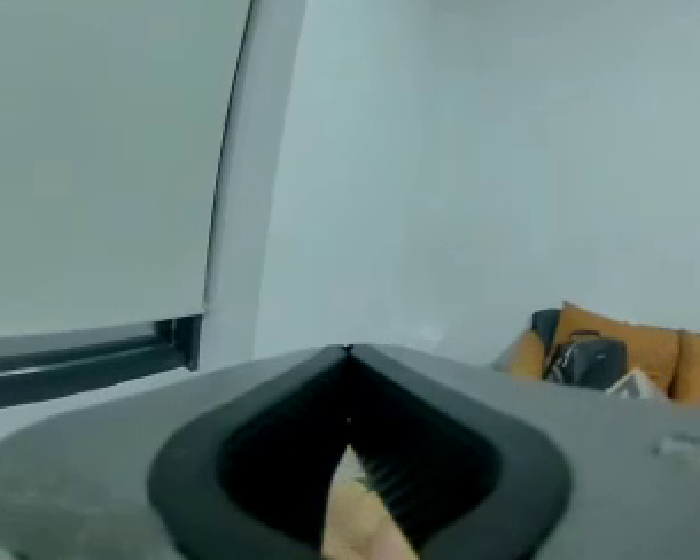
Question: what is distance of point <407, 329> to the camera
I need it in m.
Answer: 1.882 m

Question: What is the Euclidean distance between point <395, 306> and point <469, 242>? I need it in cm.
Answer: 47.6 cm

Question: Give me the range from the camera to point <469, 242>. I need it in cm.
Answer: 166.5 cm

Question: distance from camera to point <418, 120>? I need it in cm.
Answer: 148.5 cm

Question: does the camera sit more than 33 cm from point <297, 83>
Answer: yes

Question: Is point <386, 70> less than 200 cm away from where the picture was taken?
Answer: yes

